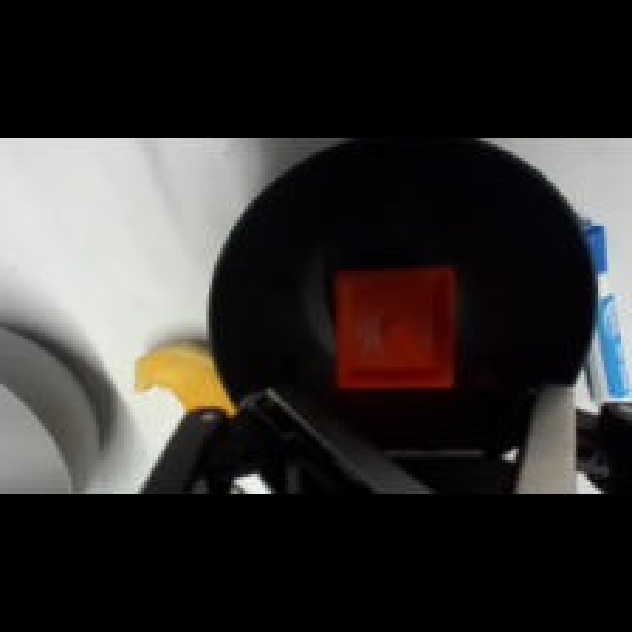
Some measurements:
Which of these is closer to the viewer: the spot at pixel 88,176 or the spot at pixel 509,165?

The spot at pixel 509,165

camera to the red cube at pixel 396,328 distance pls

Around 165 mm

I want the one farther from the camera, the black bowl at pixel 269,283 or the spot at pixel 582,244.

The black bowl at pixel 269,283

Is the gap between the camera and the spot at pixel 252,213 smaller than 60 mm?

No

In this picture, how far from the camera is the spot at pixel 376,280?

Around 161 mm

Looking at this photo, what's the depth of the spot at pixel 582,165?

Around 179 mm

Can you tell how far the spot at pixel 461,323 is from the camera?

Around 203 mm

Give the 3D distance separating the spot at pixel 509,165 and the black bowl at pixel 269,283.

Around 119 mm

